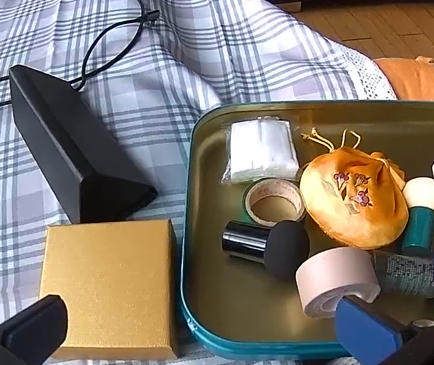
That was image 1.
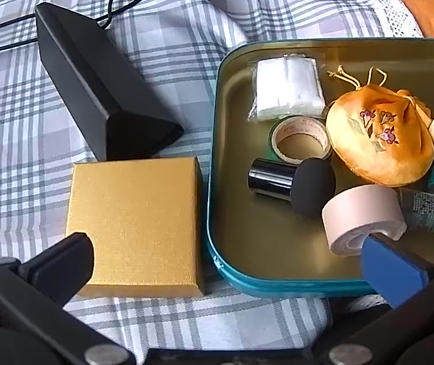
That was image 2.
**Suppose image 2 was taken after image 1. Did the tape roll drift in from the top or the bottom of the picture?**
the bottom

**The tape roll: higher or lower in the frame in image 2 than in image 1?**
higher

